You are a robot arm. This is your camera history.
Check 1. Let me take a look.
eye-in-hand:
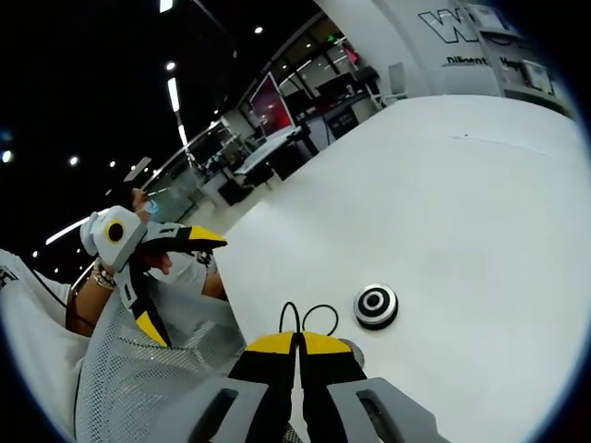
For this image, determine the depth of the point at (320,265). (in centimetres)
Approximately 26.6cm.
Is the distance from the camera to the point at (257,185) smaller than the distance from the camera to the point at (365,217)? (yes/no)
No.
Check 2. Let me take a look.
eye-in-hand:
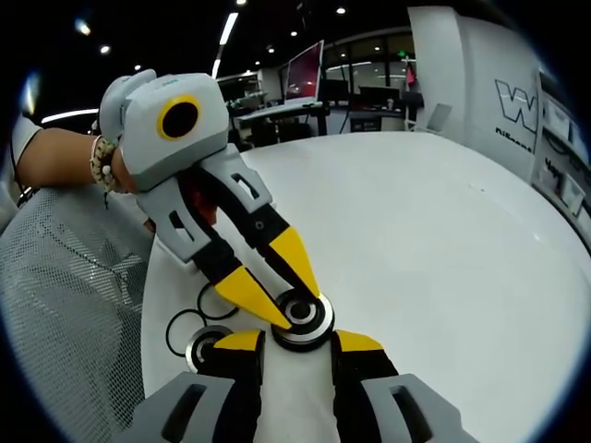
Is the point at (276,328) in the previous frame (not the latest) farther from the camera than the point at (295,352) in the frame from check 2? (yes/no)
Yes.
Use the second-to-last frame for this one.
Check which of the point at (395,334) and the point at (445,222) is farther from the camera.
The point at (445,222).
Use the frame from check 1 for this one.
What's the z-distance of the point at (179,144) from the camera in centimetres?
Approximately 415.4cm.
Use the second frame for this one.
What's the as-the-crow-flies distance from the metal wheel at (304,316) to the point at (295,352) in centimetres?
Approximately 2.7cm.
